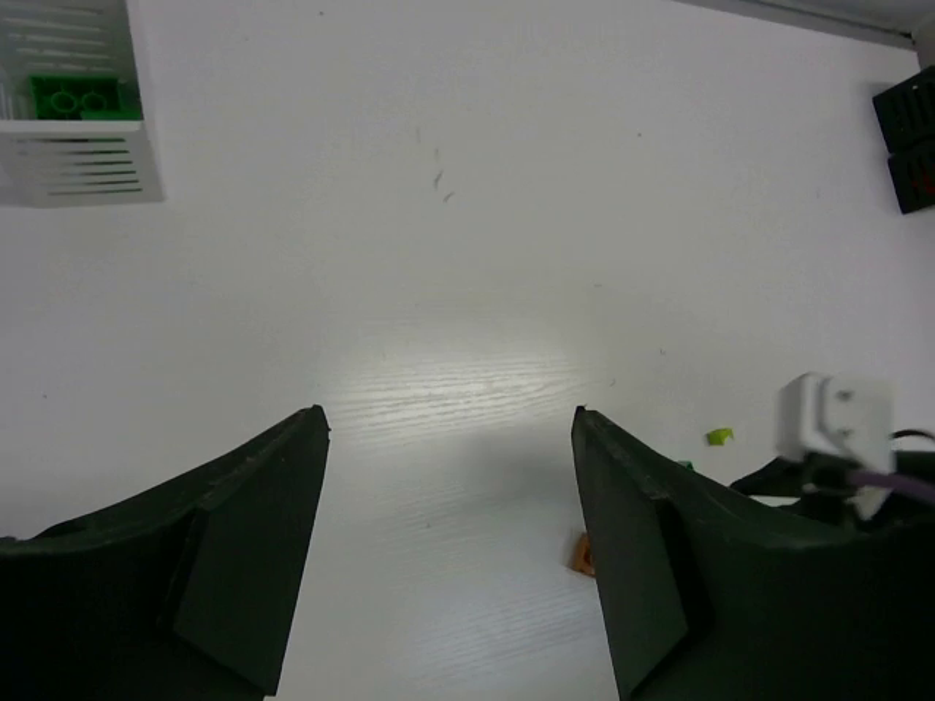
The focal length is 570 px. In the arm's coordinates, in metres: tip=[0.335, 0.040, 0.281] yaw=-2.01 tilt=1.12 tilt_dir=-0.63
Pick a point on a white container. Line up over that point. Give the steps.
White container: at (60, 164)
Where the gripper would land: (320, 458)
Error right in the image ≈ -0.155 m
Error up in the image ≈ 0.156 m
Image right, in the arm's axes = (cos(yaw), sin(yaw)) = (cos(-2.01), sin(-2.01)) = (-0.425, -0.905)
Image up, in the arm's axes = (-sin(yaw), cos(yaw)) = (0.905, -0.425)
Move = error right × image right + error up × image up = -0.155 × (-0.425, -0.905) + 0.156 × (0.905, -0.425) = (0.207, 0.074) m
Target = tip + move = (0.335, 0.040) + (0.207, 0.074) = (0.542, 0.114) m
Length of the move = √(0.207² + 0.074²) = 0.220 m
Lined up to begin with (within 0.02 m)? 0.220 ≥ 0.02, so no
